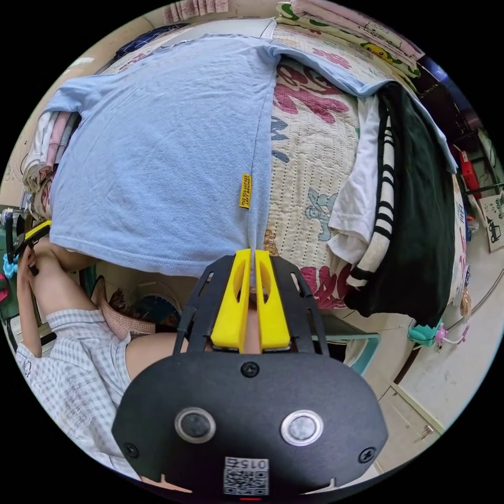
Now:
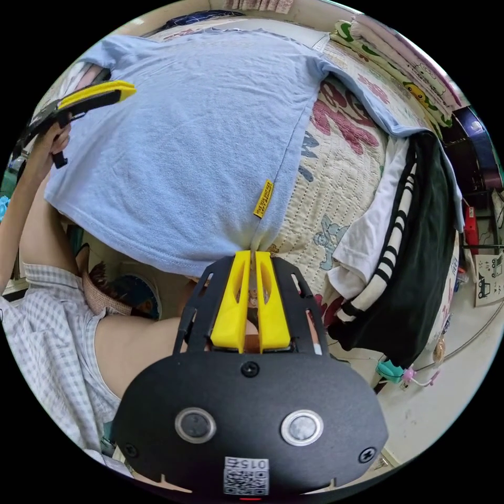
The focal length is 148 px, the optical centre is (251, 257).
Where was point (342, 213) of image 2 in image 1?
[327, 182]
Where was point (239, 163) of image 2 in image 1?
[215, 163]
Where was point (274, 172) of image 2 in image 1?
[249, 164]
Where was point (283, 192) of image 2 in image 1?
[262, 180]
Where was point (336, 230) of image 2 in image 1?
[326, 200]
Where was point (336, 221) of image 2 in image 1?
[323, 192]
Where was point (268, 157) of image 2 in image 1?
[241, 152]
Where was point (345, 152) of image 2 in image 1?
[316, 125]
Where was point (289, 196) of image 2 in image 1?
[268, 182]
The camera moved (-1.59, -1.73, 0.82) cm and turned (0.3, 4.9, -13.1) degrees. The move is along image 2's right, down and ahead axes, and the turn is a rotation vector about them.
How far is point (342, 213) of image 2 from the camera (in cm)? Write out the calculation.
In image 1: (327, 182)
Lens distortion: too large to triangulate
Depth ≈ 18.7 cm
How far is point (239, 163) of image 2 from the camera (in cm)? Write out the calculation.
In image 1: (215, 163)
Lens distortion: too large to triangulate
Depth ≈ 15.1 cm
